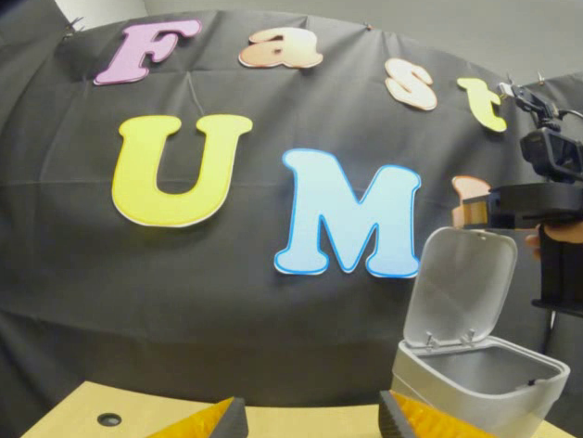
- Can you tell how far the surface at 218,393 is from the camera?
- The camera is 607 millimeters from the surface at 218,393.
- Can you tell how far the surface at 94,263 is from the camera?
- The camera is 629 millimeters from the surface at 94,263.
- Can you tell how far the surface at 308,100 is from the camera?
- The camera is 808 millimeters from the surface at 308,100.
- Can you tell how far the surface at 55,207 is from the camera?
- The camera is 638 millimeters from the surface at 55,207.
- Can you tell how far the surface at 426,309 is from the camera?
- The camera is 403 millimeters from the surface at 426,309.
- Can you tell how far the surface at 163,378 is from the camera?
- The camera is 595 millimeters from the surface at 163,378.
